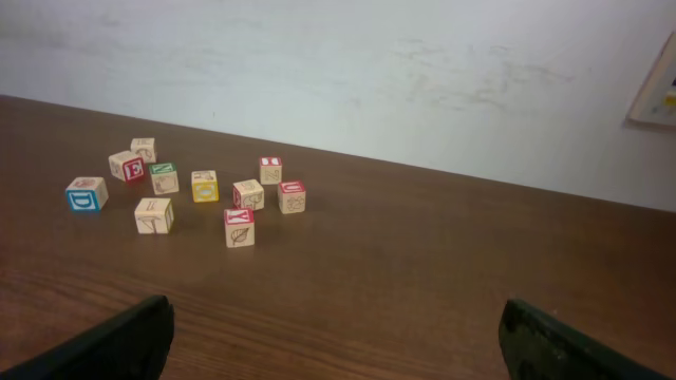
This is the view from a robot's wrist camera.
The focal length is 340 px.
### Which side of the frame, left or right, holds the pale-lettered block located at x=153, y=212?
left

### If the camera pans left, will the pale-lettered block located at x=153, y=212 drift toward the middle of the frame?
yes

